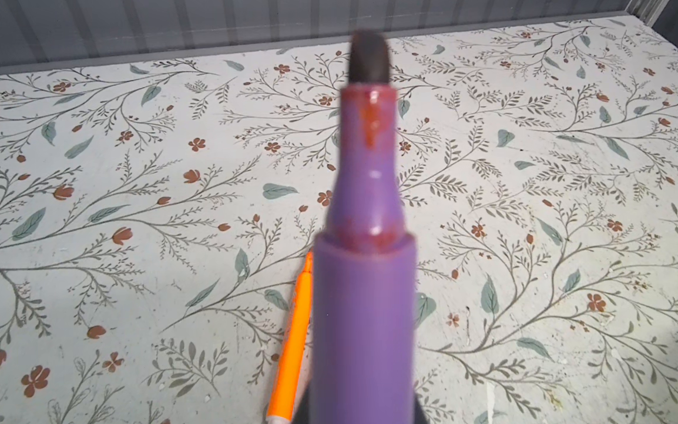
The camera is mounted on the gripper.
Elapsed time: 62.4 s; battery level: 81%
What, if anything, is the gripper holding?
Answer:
It is holding a purple marker pen with a dark tip.
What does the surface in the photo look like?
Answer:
It is a white surface with a printed pattern of branches, leaves and small reddish flowers.
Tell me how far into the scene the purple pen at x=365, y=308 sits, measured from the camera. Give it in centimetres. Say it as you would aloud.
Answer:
Five centimetres
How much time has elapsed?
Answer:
The elapsed time is 62.4 seconds.
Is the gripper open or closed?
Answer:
The gripper is closed around an object.
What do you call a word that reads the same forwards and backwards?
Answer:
A palindrome
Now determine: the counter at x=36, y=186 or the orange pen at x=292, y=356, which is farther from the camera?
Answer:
The counter
